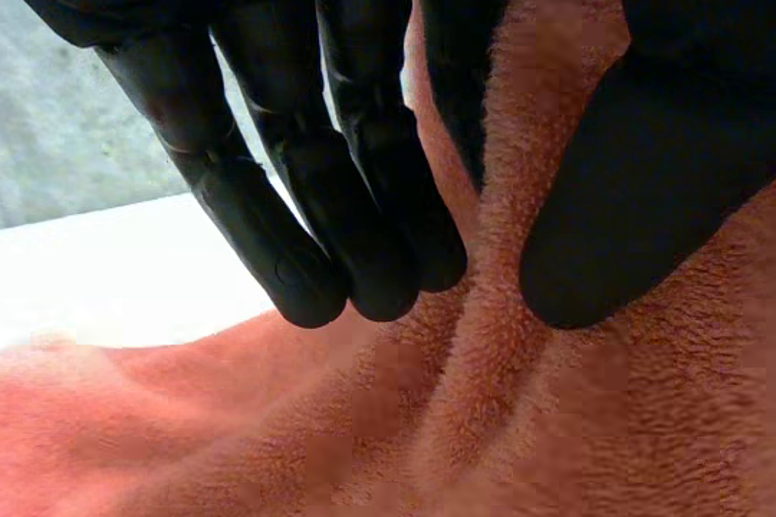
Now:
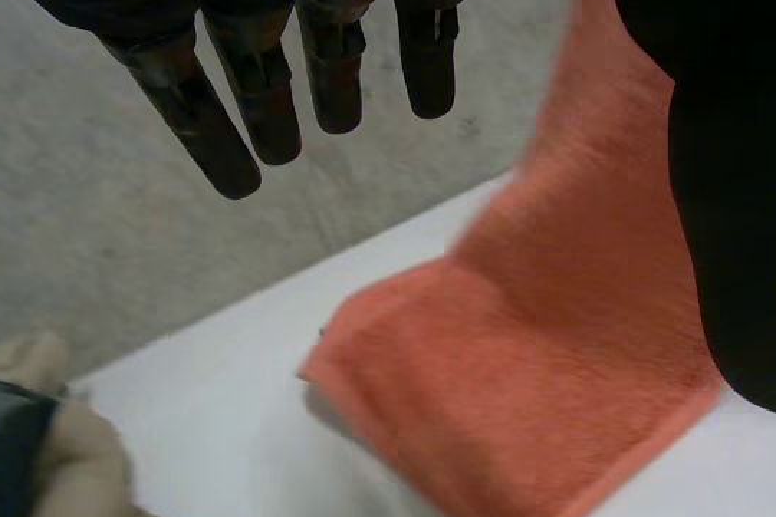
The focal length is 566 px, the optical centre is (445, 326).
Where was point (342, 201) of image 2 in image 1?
[17, 170]
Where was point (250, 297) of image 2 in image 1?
out of view
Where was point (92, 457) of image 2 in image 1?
out of view
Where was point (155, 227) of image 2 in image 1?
out of view
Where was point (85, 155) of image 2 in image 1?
out of view
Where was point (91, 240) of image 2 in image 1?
out of view
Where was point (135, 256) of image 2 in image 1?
out of view
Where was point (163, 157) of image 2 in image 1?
out of view
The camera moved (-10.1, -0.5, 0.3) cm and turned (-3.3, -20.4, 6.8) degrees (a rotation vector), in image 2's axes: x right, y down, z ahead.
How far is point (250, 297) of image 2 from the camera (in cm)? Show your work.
Same point in image 1: out of view, so can't triangulate
Estimated depth ≈ 61.0 cm
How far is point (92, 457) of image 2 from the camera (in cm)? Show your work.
Same point in image 1: out of view, so can't triangulate
Estimated depth ≈ 33.0 cm
